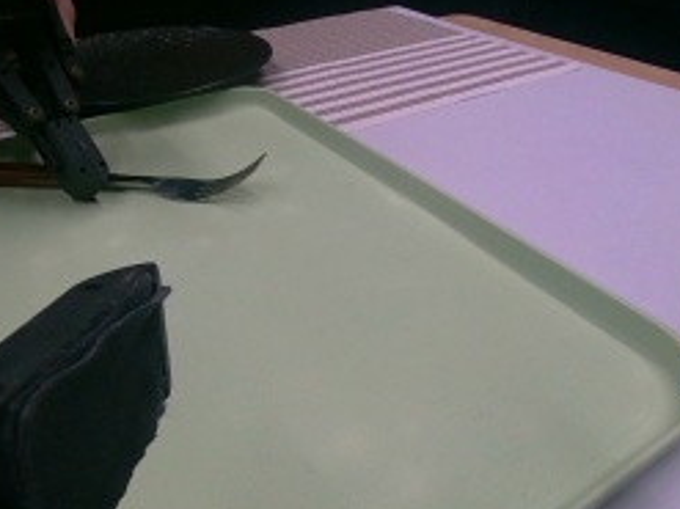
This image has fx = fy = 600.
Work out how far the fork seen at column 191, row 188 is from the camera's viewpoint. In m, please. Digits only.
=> 0.327
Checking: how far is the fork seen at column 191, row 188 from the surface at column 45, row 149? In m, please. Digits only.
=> 0.076
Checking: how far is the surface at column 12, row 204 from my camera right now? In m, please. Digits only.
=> 0.331
